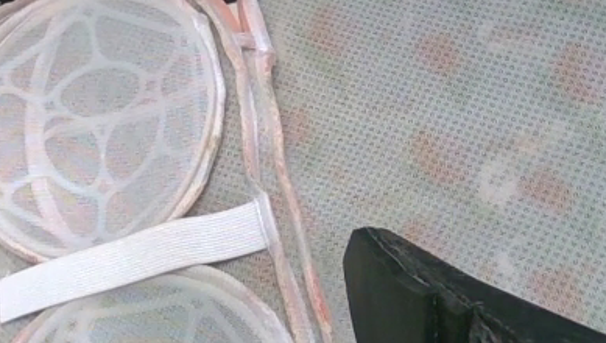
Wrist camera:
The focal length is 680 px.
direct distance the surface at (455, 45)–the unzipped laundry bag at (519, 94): 3.7 cm
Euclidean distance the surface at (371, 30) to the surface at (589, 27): 9.3 cm
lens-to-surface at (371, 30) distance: 33.9 cm
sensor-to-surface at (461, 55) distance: 32.9 cm
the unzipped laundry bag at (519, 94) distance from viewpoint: 31.7 cm
